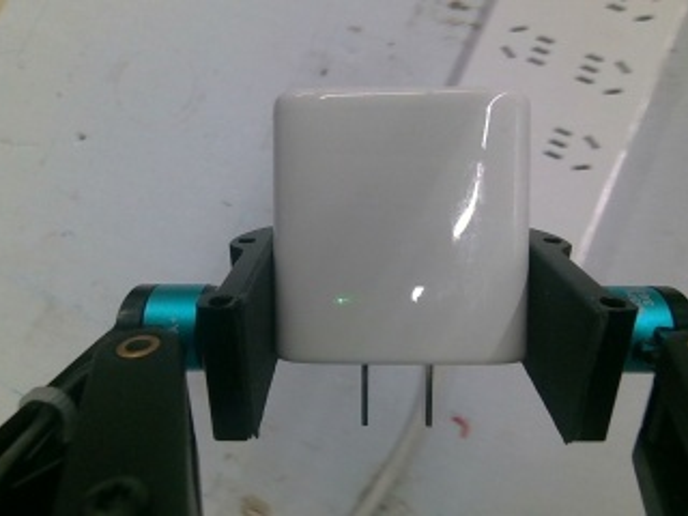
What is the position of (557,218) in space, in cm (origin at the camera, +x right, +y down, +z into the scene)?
(10.0, -1.9, 21.6)

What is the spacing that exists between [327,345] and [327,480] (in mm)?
170

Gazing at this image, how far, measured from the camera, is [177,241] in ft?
0.860

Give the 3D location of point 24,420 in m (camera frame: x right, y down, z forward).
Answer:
(-0.044, 0.022, 0.065)

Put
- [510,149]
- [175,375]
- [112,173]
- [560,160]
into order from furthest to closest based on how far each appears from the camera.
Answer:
[112,173]
[560,160]
[510,149]
[175,375]

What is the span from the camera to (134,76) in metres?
0.285

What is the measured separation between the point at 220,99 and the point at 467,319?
235mm

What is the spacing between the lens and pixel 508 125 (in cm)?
8.7

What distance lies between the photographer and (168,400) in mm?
61

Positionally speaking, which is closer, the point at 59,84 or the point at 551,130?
the point at 551,130

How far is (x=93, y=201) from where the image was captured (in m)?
0.272

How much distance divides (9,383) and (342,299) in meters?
0.257

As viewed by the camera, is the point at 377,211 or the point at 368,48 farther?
the point at 368,48

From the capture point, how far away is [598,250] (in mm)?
238

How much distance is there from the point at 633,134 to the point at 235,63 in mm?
231

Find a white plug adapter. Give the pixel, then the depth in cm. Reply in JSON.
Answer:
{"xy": [398, 220], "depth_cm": 8.9}

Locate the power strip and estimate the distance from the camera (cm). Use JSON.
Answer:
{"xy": [585, 74], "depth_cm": 23.0}

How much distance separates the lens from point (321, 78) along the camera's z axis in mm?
273

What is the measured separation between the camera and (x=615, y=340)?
0.235 ft
